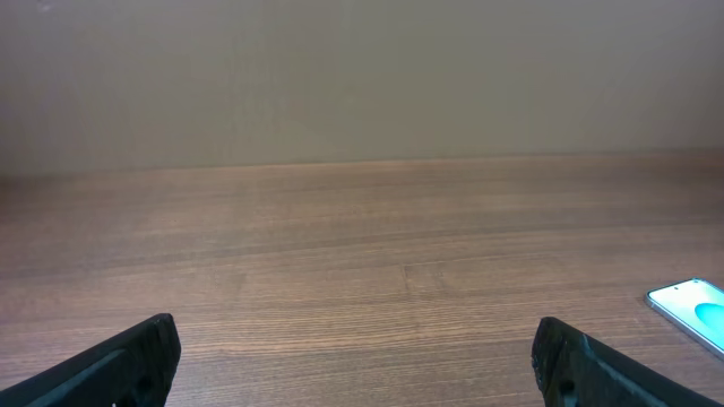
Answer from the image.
<question>Left of the end effector or right of it, where's the phone?</question>
<answer>The answer is right.</answer>
<question>How far ahead of the fingertips is the phone, measured along the gripper's pointing direction in mm? No need to be exact.</question>
<answer>186 mm or so.</answer>
